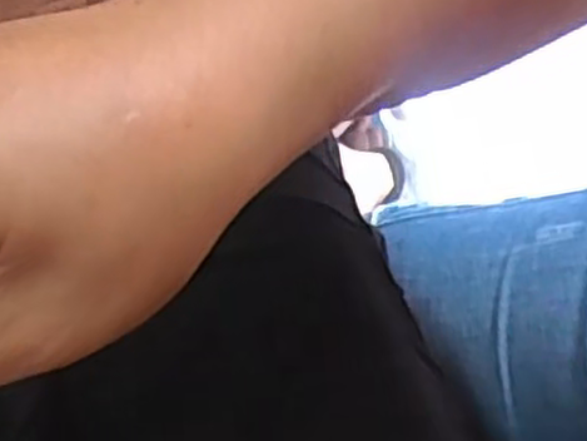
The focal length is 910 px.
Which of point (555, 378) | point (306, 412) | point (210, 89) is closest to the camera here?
point (210, 89)

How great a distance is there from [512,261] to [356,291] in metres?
0.193

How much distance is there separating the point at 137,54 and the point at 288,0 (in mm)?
36

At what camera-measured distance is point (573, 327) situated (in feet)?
1.390

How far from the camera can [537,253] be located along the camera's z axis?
17.95 inches

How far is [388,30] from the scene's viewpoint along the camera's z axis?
0.189 metres

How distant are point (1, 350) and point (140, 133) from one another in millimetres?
43

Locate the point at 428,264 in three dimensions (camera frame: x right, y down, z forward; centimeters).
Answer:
(7.4, 2.4, 49.3)

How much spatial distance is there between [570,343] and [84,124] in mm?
331

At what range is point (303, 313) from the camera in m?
0.284

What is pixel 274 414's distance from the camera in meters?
0.266

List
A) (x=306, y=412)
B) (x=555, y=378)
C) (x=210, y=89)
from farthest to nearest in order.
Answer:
(x=555, y=378), (x=306, y=412), (x=210, y=89)

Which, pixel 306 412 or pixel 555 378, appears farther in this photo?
pixel 555 378

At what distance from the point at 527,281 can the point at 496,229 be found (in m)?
0.044

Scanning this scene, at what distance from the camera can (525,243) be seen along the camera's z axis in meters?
0.466

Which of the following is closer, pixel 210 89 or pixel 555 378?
pixel 210 89

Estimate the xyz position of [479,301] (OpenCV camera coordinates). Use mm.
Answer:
(95, 41, 462)

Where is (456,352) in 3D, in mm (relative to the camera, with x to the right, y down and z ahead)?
(83, 68, 462)

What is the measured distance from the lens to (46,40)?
15.2cm

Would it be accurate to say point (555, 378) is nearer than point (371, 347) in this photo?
No

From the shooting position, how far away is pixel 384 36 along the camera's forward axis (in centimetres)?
18.8

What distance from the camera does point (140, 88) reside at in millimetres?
153
